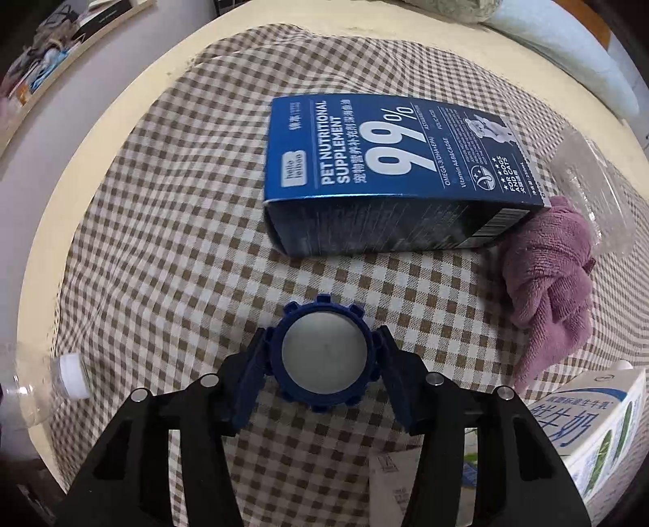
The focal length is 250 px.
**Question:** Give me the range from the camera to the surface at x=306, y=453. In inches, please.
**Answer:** Around 4.6 inches.

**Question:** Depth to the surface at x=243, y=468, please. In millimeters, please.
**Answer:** The camera is 113 millimeters from the surface at x=243, y=468.

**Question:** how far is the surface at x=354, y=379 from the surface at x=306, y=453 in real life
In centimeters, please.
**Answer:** It comes to 6.3 centimeters.

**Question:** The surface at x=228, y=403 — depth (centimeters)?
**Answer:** The surface at x=228, y=403 sits about 6.7 centimeters away.

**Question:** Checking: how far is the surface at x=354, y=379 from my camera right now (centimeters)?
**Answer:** Its depth is about 10.5 centimeters.

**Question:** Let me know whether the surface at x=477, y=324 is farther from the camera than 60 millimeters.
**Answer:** Yes

